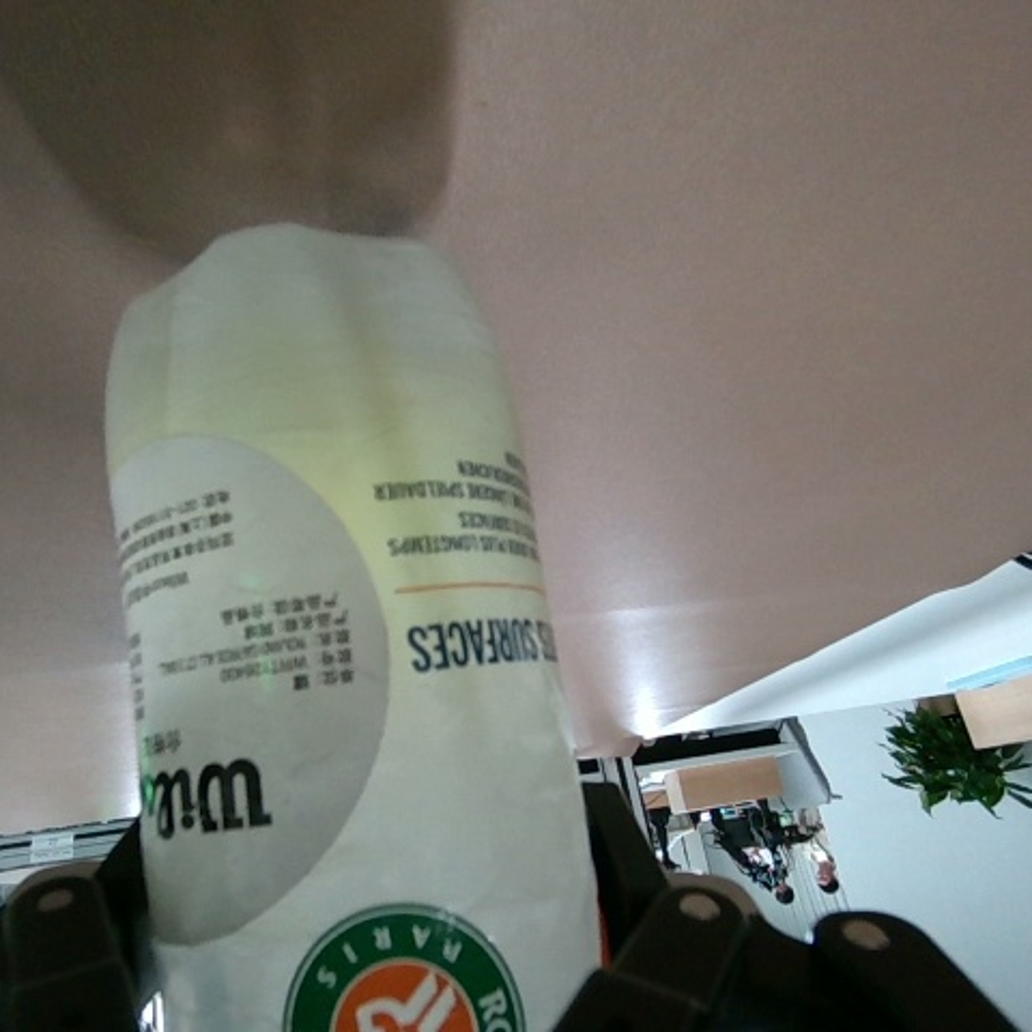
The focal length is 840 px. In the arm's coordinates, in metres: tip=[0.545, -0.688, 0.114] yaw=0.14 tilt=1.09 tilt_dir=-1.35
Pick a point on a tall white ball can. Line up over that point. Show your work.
Tall white ball can: pixel (336, 648)
Spot straight below the gripper: (328, 333)
Error right in the picture ≈ -0.001 m
Error up in the picture ≈ 0.062 m (as if seen from straight overhead; perspective puts the point's pixel below the landing spot)
Picture right, in the arm's axes = (cos(yaw), sin(yaw)) = (cos(0.14), sin(0.14)) = (0.990, 0.140)
Picture up, in the arm's axes = (-sin(yaw), cos(yaw)) = (-0.140, 0.990)
Move = error right × picture right + error up × picture up = -0.001 × (0.990, 0.140) + 0.062 × (-0.140, 0.990) = (-0.010, 0.061) m
Target = tip + move = (0.545, -0.688) + (-0.010, 0.061) = (0.535, -0.627) m
Distance to move = √((-0.010)² + 0.061²) = 0.062 m
Already lined up (within 0.02 m)? 0.062 ≥ 0.02, so no
